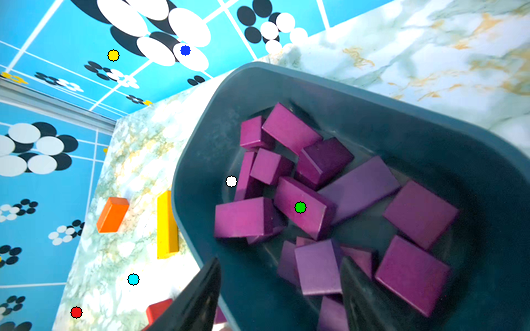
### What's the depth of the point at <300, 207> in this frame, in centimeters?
Looks like 15.3 centimetres.

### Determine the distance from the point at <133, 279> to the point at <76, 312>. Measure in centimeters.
approx 20.2 centimetres

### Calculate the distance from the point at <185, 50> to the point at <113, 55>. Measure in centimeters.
Around 14.4 centimetres.

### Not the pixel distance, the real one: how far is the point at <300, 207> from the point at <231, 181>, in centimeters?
~11.5 centimetres

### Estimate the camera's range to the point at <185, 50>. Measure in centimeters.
Its depth is about 30.2 centimetres.

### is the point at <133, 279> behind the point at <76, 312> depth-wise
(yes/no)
No

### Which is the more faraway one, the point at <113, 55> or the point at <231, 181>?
That's the point at <113, 55>.

